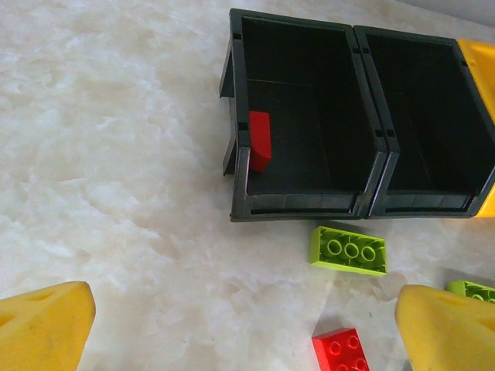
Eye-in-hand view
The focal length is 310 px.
**To list the red lego at pixel (258, 119) after the lime green lego at pixel (341, 250) when naming things across the image from one edge to the other, which edge, right or left, do you begin at?**
Right

**A robot computes the horizontal offset from the lime green lego at pixel (341, 250) to the red lego at pixel (258, 119) in image pixels, with x increasing rightward. Is that offset negative or positive?**
Negative

